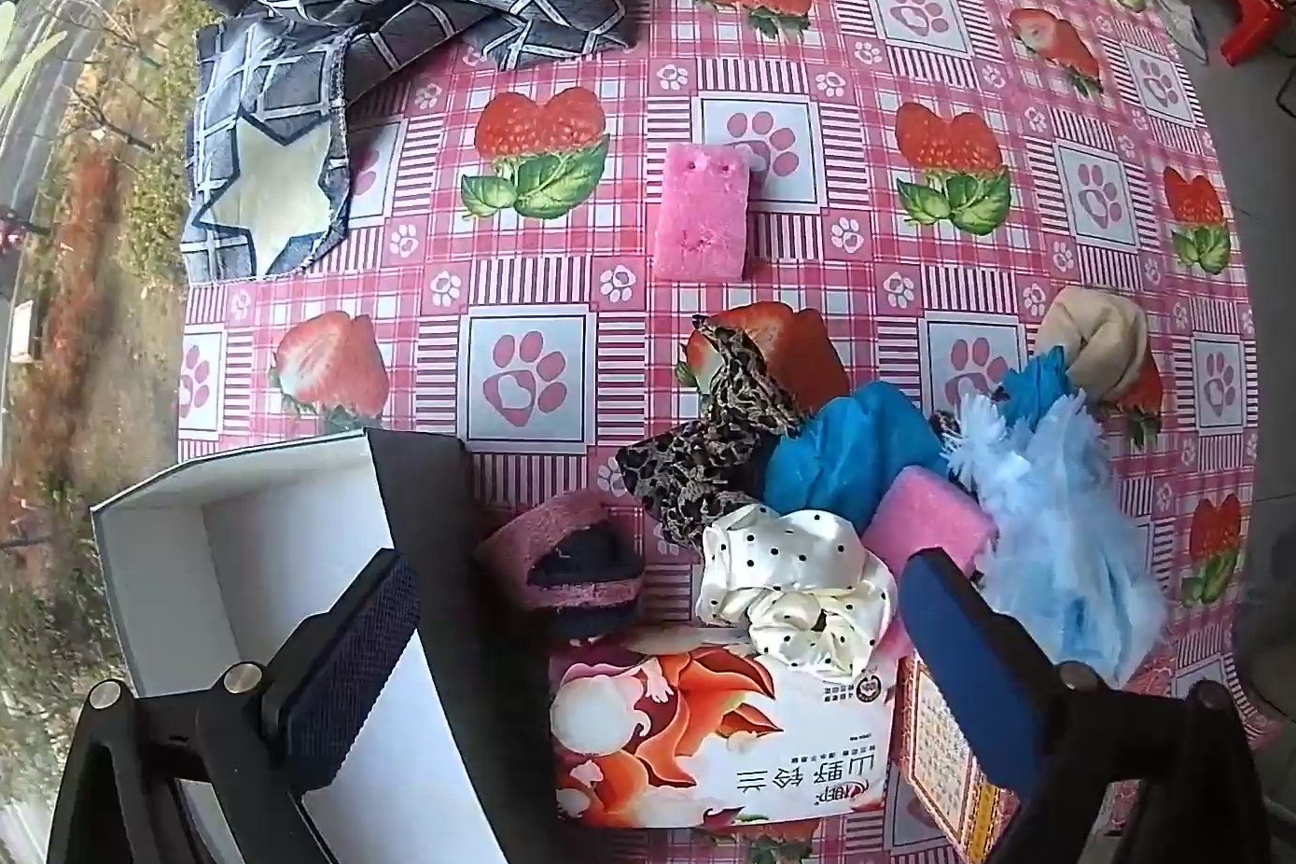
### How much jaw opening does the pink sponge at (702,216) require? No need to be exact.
About 42 millimeters

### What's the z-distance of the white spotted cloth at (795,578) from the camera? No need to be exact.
About 185 millimeters

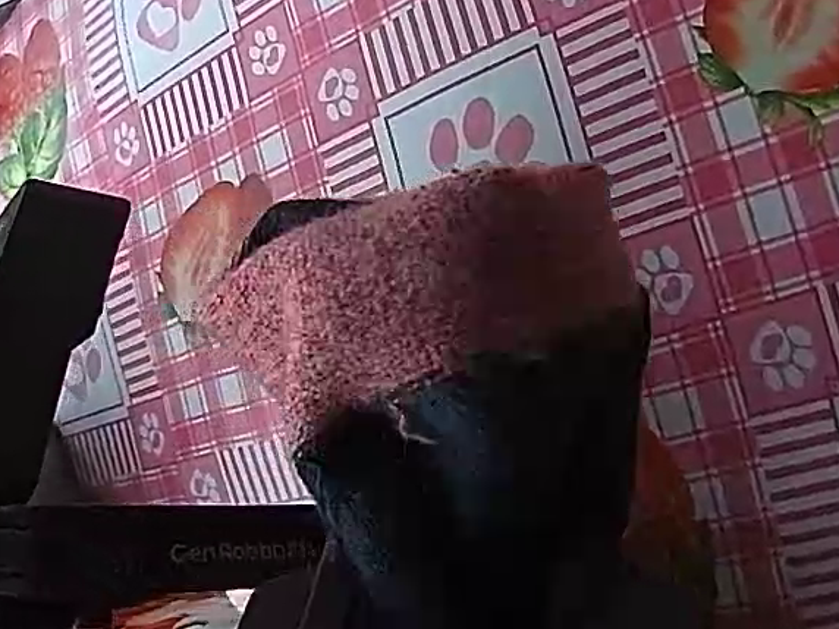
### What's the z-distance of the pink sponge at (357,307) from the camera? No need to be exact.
About 94 millimeters

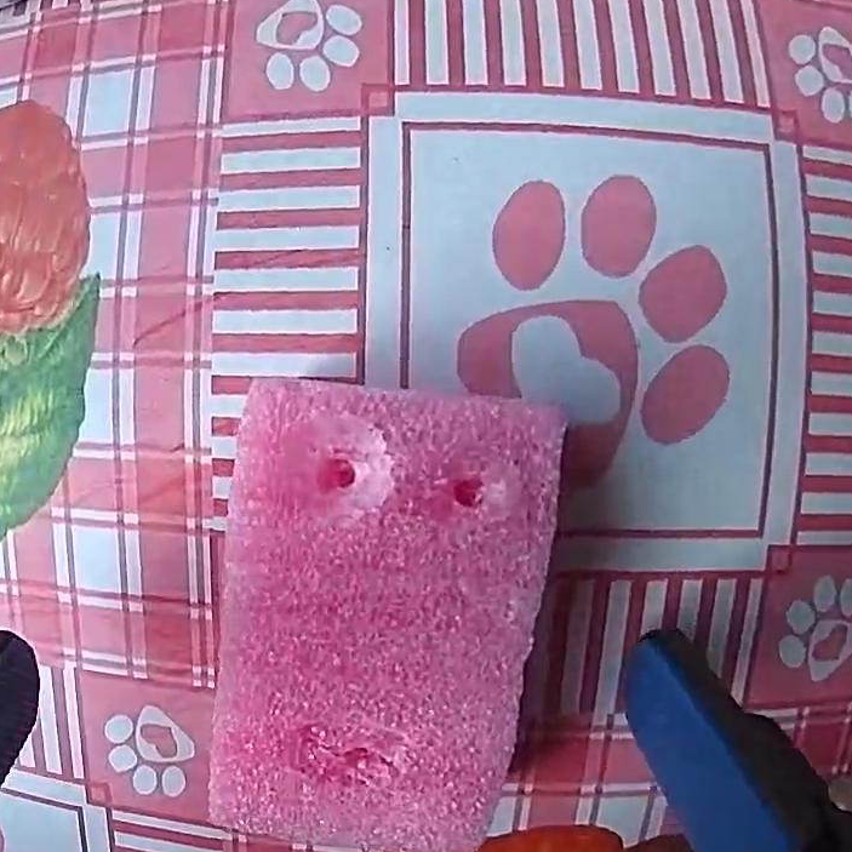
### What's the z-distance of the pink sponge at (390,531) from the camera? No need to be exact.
About 93 millimeters

